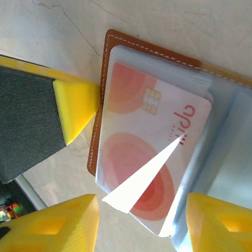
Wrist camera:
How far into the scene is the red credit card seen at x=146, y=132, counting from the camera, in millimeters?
approx. 104 mm

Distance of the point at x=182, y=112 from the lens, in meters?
approx. 0.088 m

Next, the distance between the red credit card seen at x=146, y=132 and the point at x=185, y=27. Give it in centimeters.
approx. 5.1 cm

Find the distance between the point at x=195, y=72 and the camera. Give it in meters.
approx. 0.084 m

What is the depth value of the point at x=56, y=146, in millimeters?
approx. 110 mm

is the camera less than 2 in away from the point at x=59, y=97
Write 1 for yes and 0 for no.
0

